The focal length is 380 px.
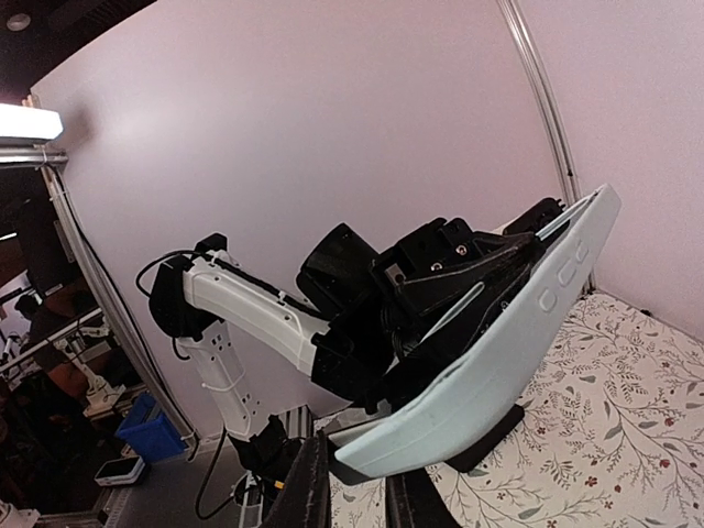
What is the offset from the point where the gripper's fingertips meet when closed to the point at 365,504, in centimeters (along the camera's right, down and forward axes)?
(1.7, 30.6, 38.4)

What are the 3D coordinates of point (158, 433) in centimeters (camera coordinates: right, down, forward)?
(-45.2, 39.9, 73.0)

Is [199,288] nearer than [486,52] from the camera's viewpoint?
Yes

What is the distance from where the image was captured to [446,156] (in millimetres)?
703

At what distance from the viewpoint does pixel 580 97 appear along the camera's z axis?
1.946ft

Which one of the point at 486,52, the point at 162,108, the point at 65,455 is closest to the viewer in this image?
the point at 162,108

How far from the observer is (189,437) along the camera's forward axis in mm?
773

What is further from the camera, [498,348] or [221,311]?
[221,311]

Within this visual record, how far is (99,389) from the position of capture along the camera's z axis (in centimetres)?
112.5

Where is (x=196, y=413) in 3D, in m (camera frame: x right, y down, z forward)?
(-0.369, 0.353, 0.780)

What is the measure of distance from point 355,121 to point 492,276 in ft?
1.86

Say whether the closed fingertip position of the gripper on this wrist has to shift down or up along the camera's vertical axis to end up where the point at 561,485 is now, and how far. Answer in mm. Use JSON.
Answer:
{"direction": "down", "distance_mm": 240}

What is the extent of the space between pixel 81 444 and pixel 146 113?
3.55 meters

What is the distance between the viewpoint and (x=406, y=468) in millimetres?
72

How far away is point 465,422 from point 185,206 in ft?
2.31

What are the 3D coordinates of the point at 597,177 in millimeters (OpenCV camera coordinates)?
(500, -173, 643)

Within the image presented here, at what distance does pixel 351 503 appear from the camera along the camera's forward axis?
0.48 meters

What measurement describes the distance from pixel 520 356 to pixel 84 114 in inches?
33.35

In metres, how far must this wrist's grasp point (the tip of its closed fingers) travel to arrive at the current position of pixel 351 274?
0.21

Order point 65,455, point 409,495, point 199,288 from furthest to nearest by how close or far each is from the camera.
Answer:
point 65,455, point 199,288, point 409,495

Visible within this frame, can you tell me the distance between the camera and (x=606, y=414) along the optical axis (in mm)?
445

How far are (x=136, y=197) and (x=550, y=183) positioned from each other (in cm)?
87.2

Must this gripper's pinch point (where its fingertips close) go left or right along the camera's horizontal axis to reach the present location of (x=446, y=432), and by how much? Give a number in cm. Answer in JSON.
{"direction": "right", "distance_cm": 1.8}

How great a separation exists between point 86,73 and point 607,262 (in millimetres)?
1192

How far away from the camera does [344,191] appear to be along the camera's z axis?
27.50 inches

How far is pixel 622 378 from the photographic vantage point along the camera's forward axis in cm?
48.7

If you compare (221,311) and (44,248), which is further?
(44,248)
